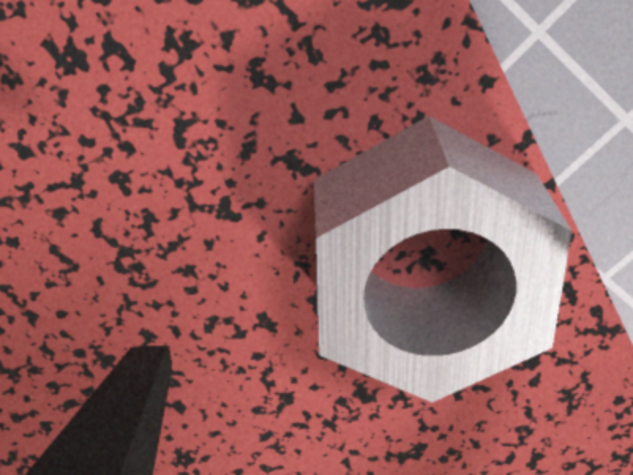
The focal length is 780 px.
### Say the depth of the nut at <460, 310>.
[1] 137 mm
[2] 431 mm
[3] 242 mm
1

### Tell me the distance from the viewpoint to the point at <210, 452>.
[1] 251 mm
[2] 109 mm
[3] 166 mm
3

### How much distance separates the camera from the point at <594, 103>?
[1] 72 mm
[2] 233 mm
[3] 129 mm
3

